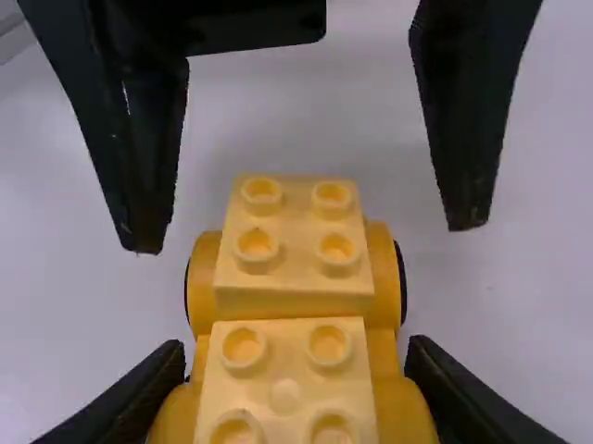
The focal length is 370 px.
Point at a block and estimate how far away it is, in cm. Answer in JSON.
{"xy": [287, 381], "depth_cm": 6.7}
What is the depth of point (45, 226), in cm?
16.7
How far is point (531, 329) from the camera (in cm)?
11.0
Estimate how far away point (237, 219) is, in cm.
8.2
